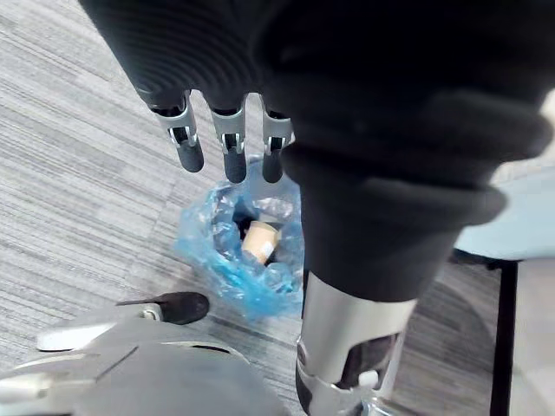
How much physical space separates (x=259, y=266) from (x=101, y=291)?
0.35 m

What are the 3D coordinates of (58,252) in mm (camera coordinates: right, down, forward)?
(-428, 70, 496)

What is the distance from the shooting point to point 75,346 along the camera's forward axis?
0.25m

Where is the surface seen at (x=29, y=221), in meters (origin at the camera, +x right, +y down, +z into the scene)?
(-0.479, 0.010, 0.489)

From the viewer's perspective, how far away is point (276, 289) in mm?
365

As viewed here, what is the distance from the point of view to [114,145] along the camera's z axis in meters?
0.57

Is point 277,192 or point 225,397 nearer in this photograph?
point 225,397

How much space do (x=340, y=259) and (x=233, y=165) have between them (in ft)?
0.40

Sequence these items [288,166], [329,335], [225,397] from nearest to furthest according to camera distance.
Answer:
1. [288,166]
2. [329,335]
3. [225,397]

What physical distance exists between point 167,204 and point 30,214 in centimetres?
23.8

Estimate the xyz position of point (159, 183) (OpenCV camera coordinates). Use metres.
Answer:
(-0.279, -0.073, 0.589)

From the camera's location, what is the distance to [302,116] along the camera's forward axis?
0.192 feet

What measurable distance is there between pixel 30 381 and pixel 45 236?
51.0 cm

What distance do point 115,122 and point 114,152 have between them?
7.2 cm

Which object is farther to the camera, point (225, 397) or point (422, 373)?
point (422, 373)

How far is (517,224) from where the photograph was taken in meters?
0.52

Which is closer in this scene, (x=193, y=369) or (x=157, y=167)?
(x=193, y=369)

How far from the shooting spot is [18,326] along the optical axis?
45.3 centimetres

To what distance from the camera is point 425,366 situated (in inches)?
29.04

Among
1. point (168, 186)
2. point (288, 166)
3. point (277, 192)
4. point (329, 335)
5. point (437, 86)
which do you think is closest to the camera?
point (437, 86)

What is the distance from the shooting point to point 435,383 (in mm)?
737

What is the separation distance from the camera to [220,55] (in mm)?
64

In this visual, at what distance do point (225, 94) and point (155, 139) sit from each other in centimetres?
61.2
